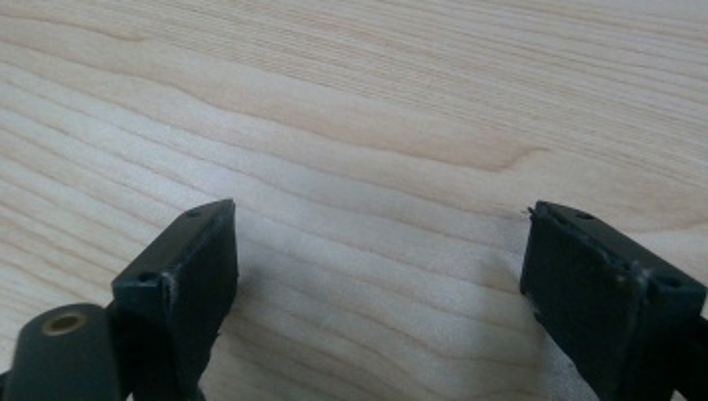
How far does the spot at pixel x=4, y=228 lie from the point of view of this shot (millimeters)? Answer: about 109 millimetres
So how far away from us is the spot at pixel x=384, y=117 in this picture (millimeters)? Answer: about 131 millimetres
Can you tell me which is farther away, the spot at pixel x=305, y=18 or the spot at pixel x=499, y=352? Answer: the spot at pixel x=305, y=18
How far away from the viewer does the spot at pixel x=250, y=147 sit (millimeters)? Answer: about 124 millimetres
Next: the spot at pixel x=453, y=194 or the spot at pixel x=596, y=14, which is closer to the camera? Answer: the spot at pixel x=453, y=194
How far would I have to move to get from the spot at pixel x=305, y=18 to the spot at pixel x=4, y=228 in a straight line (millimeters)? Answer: about 113 millimetres
